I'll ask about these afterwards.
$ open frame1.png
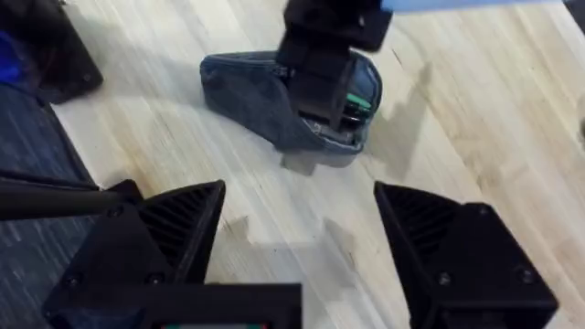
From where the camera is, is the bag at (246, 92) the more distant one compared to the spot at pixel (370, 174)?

Nope.

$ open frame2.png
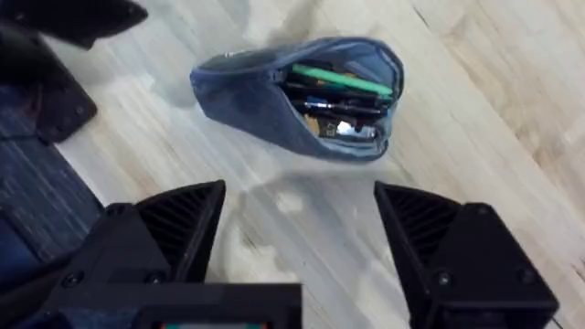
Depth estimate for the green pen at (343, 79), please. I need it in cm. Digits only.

36.5

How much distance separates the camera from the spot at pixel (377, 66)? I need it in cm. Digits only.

34.7

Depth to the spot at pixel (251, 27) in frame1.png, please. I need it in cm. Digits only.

47.8

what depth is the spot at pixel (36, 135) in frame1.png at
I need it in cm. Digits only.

111.4

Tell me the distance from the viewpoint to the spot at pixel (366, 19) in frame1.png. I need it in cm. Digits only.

20.8

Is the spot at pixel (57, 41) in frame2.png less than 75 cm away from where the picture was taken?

Yep.

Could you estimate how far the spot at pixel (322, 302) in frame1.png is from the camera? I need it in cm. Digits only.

43.9

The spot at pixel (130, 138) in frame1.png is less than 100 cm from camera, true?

Yep.

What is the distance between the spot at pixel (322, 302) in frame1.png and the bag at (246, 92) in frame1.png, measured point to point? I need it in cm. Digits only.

28.6

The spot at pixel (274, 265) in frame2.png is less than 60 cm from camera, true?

Yep.

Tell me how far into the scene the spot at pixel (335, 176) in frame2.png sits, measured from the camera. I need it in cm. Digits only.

41.2

